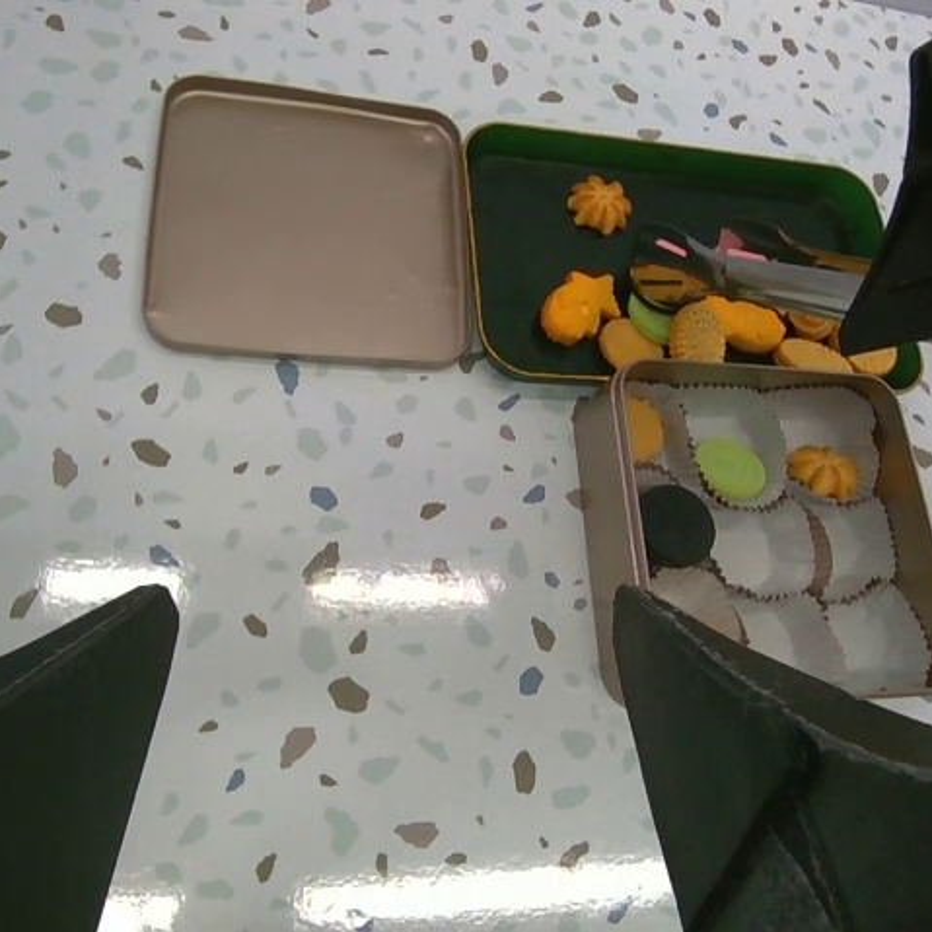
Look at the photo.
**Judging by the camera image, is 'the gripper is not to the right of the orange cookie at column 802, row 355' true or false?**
true

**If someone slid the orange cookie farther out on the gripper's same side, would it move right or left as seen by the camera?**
right

